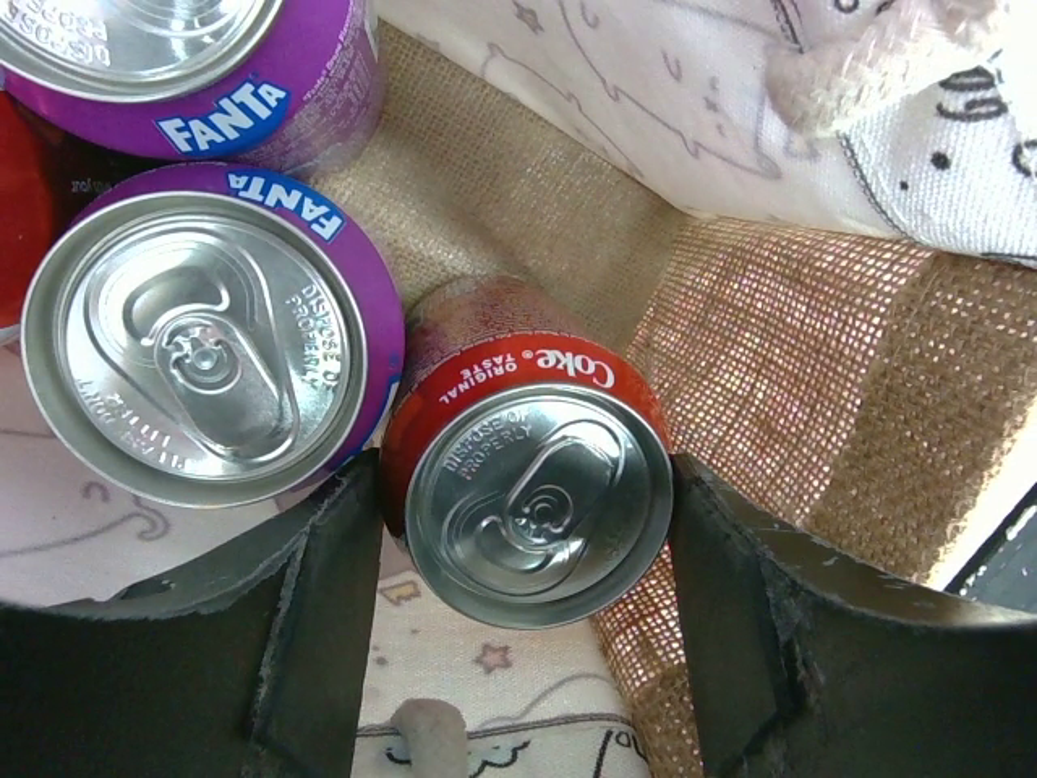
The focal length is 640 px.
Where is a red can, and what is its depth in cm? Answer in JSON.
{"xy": [527, 478], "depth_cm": 12.1}
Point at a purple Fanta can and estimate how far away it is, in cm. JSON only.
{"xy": [214, 316], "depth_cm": 10.5}
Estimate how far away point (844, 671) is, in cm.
6.2
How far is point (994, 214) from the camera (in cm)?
9.7
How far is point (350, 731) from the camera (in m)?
0.111
